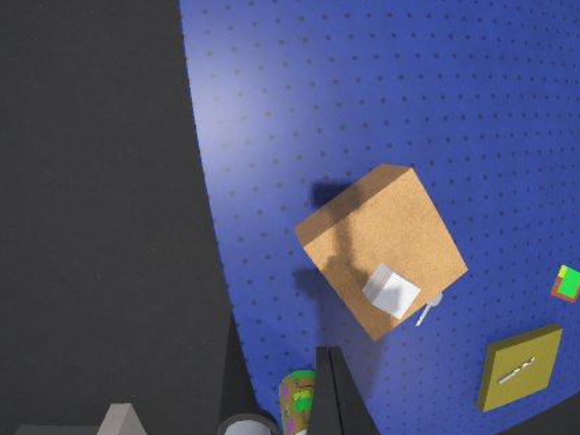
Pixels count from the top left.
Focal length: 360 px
How much farther the card located at (568, 283) is than the box located at (377, 235) from the camera: 14.4 centimetres.
The block located at (390, 290) and the can located at (296, 409) are 18.9 centimetres apart.
The camera is separated from the can located at (296, 409) by 37.3 centimetres.
Compared with the block located at (390, 290), the key located at (431, 304) is farther from the lens by 14.0 centimetres.
The spot at pixel (177, 72) is more remote from the camera than the spot at pixel (327, 265) by 83.8 centimetres.
Looking at the spot at pixel (202, 243) and the spot at pixel (510, 414), the one further back is the spot at pixel (202, 243).
Comparing the spot at pixel (44, 35) and the spot at pixel (272, 403), the smaller distance from the camera belongs to the spot at pixel (272, 403).
The spot at pixel (368, 136) has a depth from the camera of 40.3 centimetres.
